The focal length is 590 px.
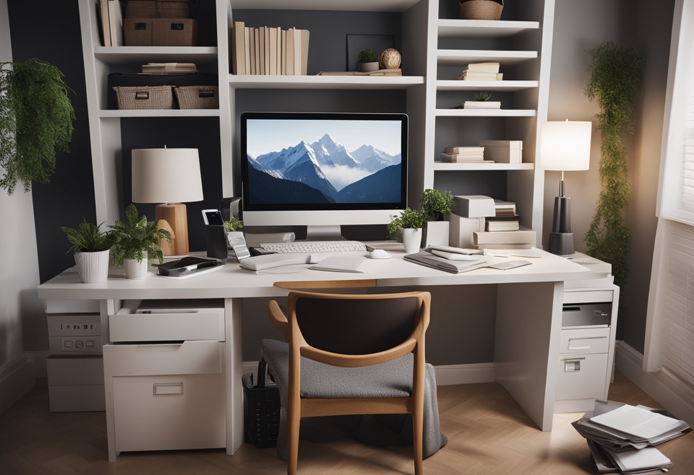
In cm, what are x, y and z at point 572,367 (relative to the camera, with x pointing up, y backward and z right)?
(-59, -270, 103)

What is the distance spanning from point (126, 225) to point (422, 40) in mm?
1551

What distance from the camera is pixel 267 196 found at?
275 centimetres

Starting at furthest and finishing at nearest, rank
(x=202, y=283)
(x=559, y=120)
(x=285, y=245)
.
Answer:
(x=559, y=120) > (x=285, y=245) > (x=202, y=283)

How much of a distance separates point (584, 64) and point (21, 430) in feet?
10.5

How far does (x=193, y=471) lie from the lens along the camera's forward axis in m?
2.25

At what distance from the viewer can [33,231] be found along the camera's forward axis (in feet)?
9.72

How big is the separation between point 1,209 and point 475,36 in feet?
7.90

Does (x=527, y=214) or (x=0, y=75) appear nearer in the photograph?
(x=0, y=75)

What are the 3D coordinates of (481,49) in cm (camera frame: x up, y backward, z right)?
(97, -305, 70)

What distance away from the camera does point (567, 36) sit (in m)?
3.08

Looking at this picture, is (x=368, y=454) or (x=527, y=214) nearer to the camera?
(x=368, y=454)

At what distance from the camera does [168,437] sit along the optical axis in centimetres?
230

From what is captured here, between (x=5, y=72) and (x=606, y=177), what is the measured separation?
2.91m

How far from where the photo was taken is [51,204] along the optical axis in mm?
2979

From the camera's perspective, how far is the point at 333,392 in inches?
77.5

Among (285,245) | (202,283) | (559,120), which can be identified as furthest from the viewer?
(559,120)

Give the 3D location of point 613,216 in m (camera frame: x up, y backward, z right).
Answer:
(0.11, -3.13, 1.41)

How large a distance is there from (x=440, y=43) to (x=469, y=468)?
200cm

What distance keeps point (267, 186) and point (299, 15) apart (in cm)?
89

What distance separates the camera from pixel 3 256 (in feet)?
8.92

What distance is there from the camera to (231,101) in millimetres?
2764

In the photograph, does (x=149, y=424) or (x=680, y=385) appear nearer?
(x=149, y=424)
